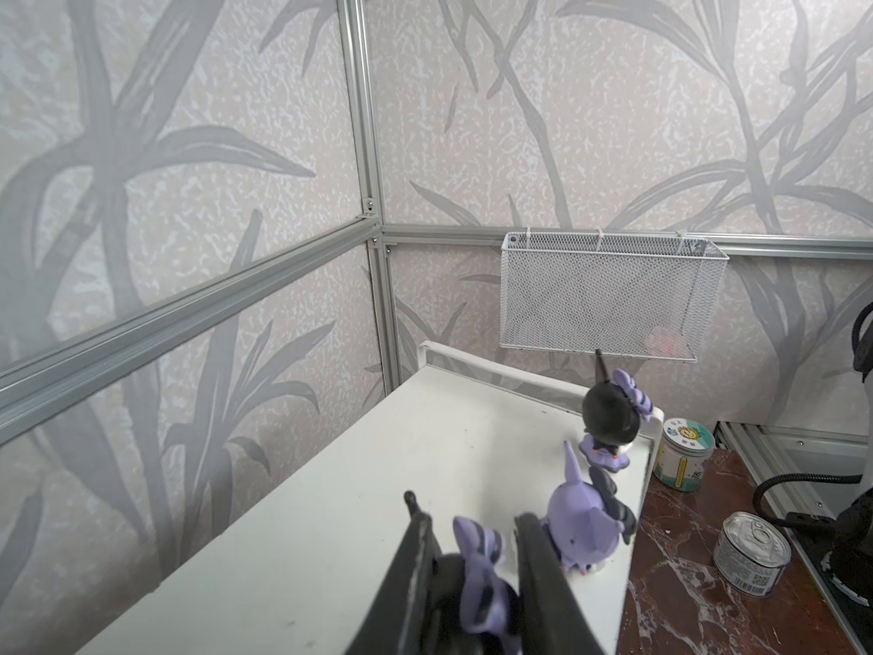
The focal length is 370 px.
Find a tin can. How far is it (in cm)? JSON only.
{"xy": [753, 551], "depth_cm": 48.0}
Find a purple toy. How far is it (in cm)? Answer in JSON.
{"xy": [586, 519], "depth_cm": 16.8}
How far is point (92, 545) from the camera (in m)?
0.304
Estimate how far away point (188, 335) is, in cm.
33.2
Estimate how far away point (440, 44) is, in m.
0.605
